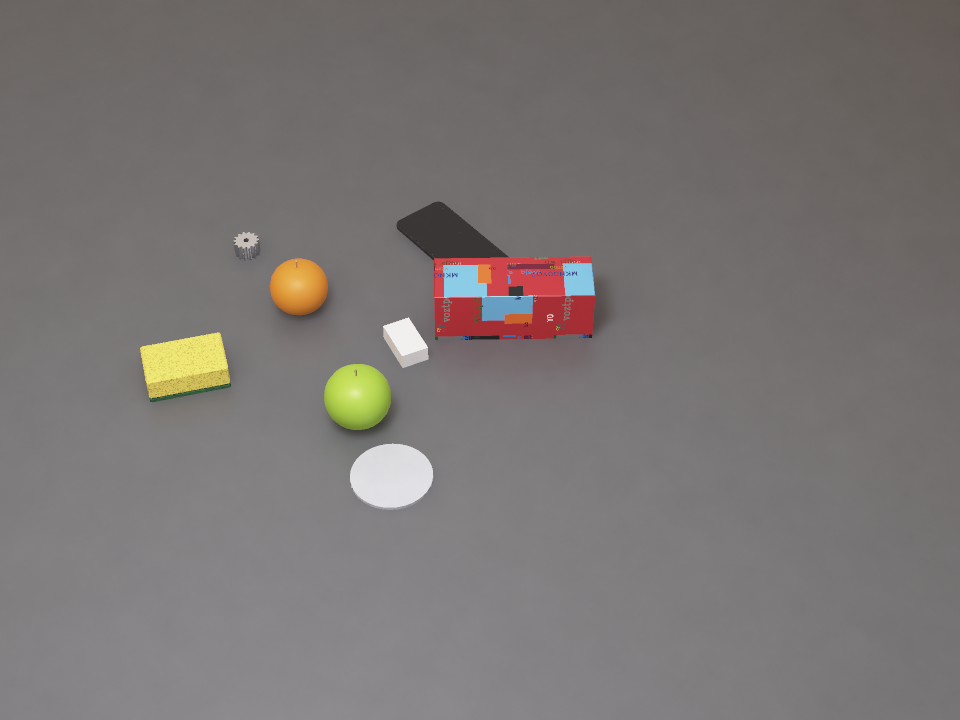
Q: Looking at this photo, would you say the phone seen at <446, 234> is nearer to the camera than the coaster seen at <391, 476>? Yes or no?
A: no
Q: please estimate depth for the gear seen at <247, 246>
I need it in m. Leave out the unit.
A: 2.05
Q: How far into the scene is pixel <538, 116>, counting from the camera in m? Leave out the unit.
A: 2.28
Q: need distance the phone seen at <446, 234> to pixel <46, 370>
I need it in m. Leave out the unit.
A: 0.54
